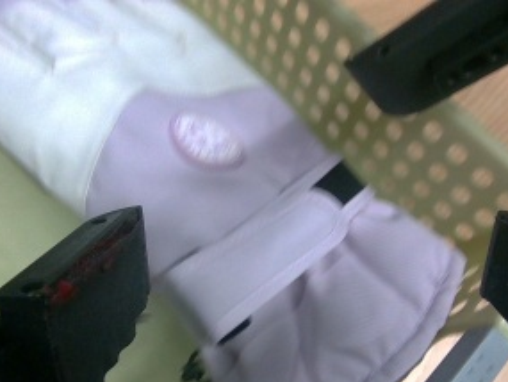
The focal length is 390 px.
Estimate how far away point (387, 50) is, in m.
0.097
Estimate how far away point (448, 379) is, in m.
0.122
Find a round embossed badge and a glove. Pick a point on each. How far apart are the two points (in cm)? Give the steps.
Round embossed badge: at (207, 143), depth ≈ 14.7 cm
Glove: at (106, 88), depth ≈ 14.8 cm
Offset across the image ≈ 4.5 cm
Depth offset = 14.8 - 14.7 = 0.1 cm
Total distance = √(offset across the image² + depth offset²) = √(4.5² + 0.1²) = 4.5 cm
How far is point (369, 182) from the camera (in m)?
0.218
